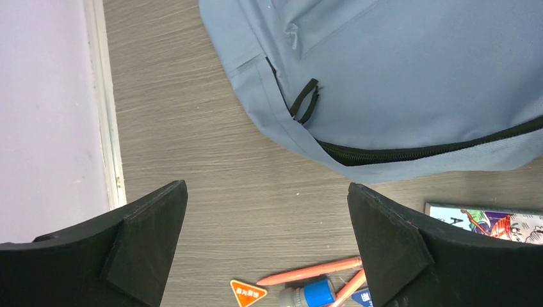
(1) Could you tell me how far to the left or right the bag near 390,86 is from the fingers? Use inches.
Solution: 5.5 in to the right
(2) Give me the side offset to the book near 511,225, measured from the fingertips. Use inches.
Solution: 9.5 in to the right
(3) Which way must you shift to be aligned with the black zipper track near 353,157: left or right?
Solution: right
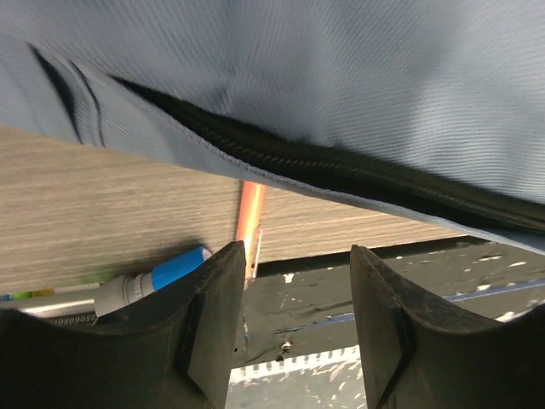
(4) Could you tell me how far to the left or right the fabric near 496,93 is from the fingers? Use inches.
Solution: 1.9 in to the right
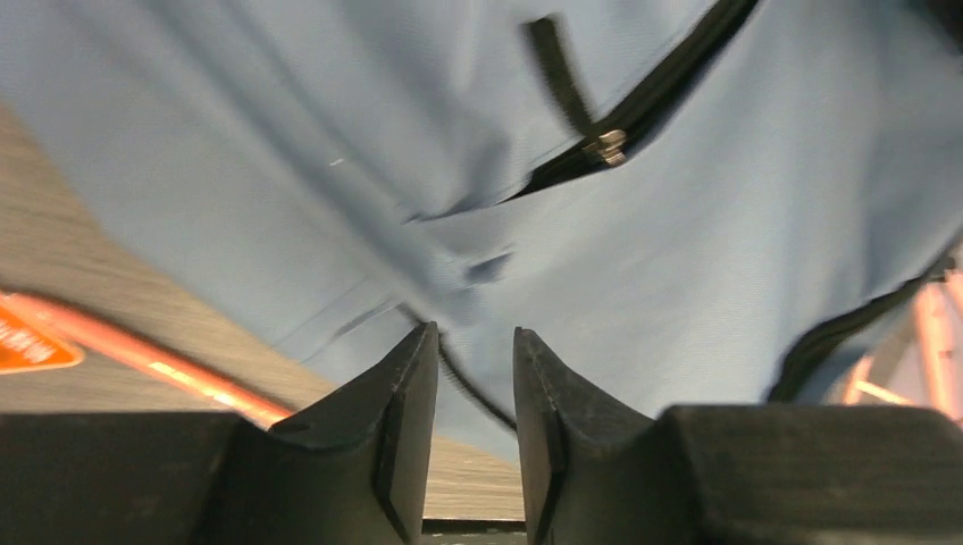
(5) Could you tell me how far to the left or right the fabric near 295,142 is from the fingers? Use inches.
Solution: 2.2 in to the left
